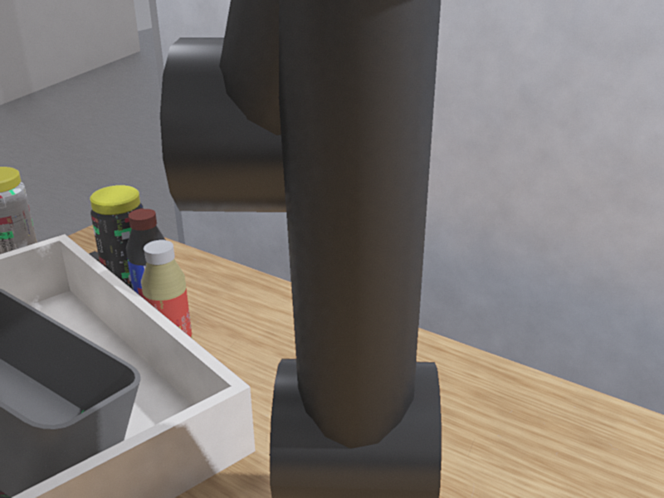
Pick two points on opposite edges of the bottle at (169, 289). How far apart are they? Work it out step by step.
Physical size ~ 4.5 cm
Endpoints: (143, 293), (186, 288)
Size in pixels = sqrt((186 - 143)**2 + (293 - 288)**2) = 43 px
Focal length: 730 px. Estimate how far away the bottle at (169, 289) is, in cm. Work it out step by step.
Depth = focal length * physical size / size in pixels = 730 * 4.5 / 43 = 76.4 cm
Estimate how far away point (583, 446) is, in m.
0.675
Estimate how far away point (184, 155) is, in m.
0.385
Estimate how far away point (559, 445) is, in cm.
67.7
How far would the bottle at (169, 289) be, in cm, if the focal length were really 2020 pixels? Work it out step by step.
Depth = focal length * physical size / size in pixels = 2020 * 4.5 / 43 = 211.4 cm
